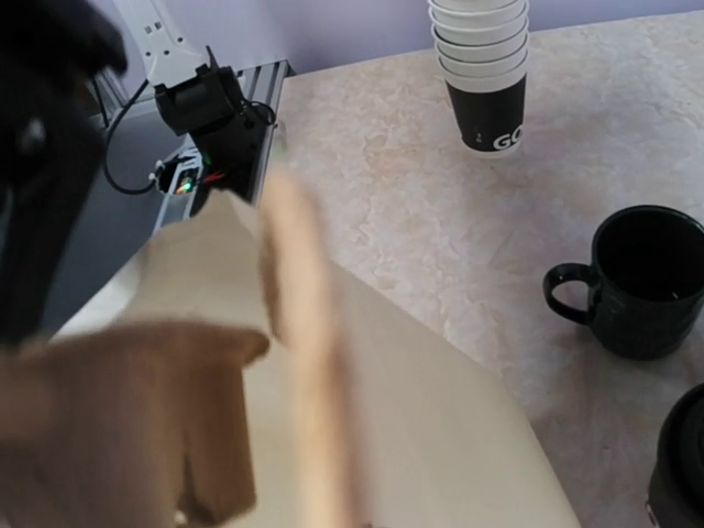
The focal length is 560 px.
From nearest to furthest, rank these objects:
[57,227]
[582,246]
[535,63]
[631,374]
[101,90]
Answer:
[57,227] → [631,374] → [582,246] → [535,63] → [101,90]

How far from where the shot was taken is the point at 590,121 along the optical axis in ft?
1.865

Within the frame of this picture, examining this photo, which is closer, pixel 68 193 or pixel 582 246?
pixel 68 193

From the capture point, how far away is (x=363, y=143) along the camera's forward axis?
2.095ft

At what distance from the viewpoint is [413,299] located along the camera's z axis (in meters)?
0.487

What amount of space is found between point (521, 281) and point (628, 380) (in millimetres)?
123

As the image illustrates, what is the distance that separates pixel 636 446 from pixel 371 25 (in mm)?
641

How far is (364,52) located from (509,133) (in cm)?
34.4

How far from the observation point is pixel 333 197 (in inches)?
23.39

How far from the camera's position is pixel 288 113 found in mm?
716

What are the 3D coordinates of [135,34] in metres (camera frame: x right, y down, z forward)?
(-0.200, -0.218, 0.491)

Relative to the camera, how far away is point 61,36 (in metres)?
0.123

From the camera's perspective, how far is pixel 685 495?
0.785 feet

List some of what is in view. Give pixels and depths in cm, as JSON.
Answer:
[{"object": "dark mug", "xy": [648, 281], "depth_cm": 41.6}]

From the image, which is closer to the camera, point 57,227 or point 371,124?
point 57,227

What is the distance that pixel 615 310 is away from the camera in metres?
0.360

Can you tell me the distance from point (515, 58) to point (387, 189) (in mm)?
185

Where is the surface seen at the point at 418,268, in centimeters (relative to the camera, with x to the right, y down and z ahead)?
(6.5, 0.4, 50.6)
